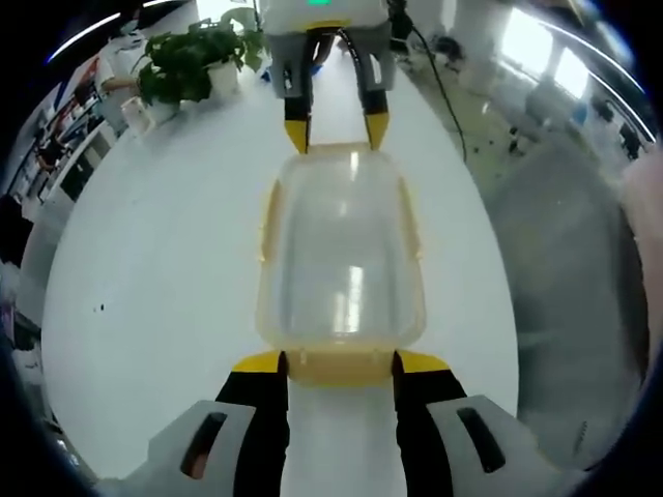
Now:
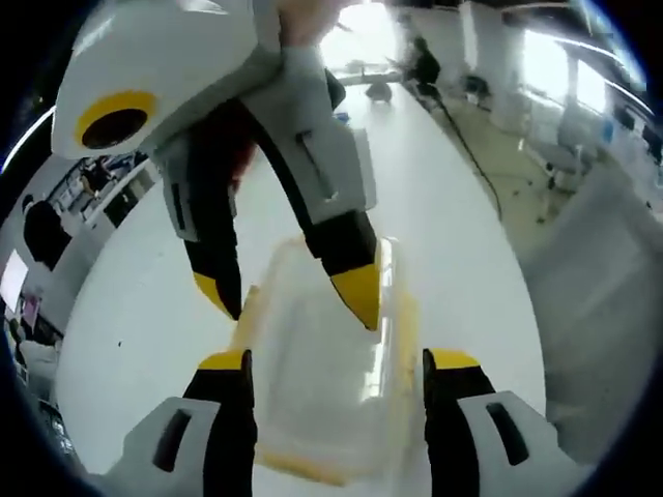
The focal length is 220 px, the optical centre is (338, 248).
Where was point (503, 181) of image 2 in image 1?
[464, 137]
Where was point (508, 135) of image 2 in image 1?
[473, 96]
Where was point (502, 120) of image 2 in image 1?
[470, 82]
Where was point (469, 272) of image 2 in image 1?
[440, 198]
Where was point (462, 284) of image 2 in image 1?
[435, 206]
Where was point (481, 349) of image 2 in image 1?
[456, 258]
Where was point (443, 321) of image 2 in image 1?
[423, 234]
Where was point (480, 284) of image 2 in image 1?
[450, 208]
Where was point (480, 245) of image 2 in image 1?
[448, 179]
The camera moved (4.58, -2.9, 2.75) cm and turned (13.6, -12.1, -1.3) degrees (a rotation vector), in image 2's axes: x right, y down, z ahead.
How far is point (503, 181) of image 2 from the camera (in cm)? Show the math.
Match in image 1: (464, 137)
Lens distortion: too large to triangulate
Estimated depth ≈ 154.3 cm
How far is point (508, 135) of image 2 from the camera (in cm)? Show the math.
Match in image 1: (473, 96)
Lens distortion: too large to triangulate
Estimated depth ≈ 212.7 cm
